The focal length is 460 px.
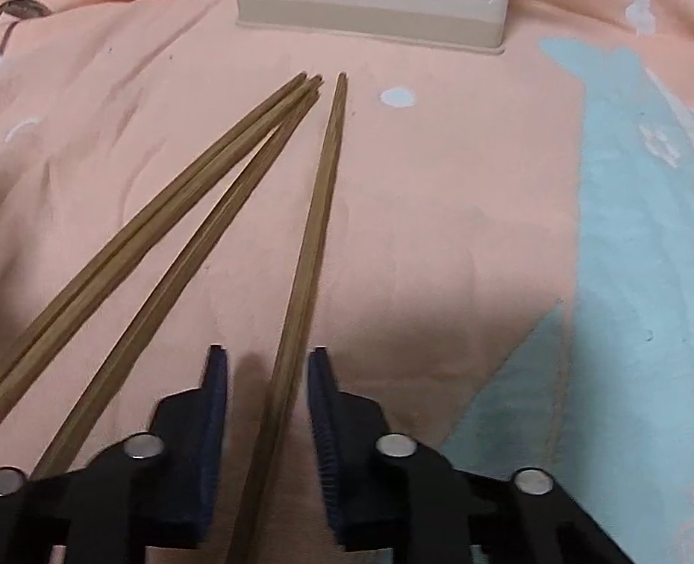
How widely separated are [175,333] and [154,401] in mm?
25

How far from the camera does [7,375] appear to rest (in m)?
0.13

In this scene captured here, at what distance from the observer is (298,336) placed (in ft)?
0.48

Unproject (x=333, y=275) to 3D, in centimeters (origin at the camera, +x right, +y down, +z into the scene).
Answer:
(-0.5, -0.2, 16.2)

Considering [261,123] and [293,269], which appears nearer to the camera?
[293,269]

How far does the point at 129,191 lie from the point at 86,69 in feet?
0.48

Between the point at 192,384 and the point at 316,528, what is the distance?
58mm

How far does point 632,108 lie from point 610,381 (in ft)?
0.69

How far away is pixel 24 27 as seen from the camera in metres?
0.28

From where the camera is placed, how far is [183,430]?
8.4 cm

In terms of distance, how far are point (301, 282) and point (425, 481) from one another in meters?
0.10

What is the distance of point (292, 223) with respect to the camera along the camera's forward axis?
0.574ft

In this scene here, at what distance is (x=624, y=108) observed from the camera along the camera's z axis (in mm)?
249

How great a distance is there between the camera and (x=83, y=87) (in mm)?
235

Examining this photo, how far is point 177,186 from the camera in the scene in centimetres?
18.2

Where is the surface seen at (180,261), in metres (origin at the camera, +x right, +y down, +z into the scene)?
(-0.061, -0.007, 0.160)

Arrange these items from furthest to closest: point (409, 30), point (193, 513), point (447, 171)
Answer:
point (409, 30) → point (447, 171) → point (193, 513)

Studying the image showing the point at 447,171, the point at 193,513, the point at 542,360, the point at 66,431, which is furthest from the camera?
the point at 447,171

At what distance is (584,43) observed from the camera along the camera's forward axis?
30.5 cm

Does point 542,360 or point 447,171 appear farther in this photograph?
point 447,171

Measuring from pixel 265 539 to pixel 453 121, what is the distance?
0.20m

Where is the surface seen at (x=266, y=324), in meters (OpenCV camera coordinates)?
(-0.026, 0.014, 0.149)

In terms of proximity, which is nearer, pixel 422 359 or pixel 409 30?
pixel 422 359
